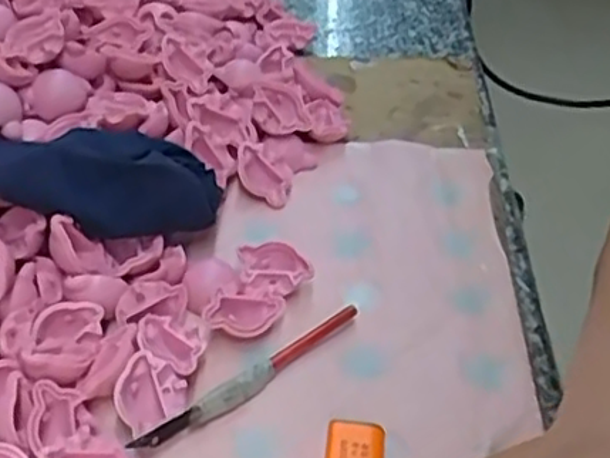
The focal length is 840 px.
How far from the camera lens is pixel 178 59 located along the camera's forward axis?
45.9cm

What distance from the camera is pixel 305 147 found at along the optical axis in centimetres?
46.0

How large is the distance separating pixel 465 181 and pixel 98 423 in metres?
0.233

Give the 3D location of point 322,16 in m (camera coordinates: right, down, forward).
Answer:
(0.012, -0.152, 0.600)

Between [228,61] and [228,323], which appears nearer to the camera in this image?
[228,323]

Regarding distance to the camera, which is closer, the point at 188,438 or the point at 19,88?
the point at 188,438

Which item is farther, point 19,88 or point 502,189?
point 502,189

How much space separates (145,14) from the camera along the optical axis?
0.479 meters

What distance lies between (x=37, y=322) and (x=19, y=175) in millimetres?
65

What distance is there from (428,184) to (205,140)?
12.3cm

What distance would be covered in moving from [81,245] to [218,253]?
2.67 inches

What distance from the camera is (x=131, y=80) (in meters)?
0.452

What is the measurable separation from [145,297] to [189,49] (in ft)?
0.536

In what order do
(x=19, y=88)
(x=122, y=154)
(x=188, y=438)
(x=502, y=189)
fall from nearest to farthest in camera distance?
1. (x=188, y=438)
2. (x=122, y=154)
3. (x=19, y=88)
4. (x=502, y=189)

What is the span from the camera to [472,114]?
50.6 cm

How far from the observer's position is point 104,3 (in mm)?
486

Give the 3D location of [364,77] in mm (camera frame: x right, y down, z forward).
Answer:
(38, -96, 532)

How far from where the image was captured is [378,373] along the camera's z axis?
364 mm

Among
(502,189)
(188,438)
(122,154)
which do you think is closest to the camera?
(188,438)

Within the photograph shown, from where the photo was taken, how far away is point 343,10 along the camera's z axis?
59.6 centimetres

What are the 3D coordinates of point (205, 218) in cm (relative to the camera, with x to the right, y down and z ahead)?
(-4.8, -0.5, 40.2)

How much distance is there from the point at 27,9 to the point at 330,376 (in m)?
0.243

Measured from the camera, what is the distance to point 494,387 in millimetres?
359
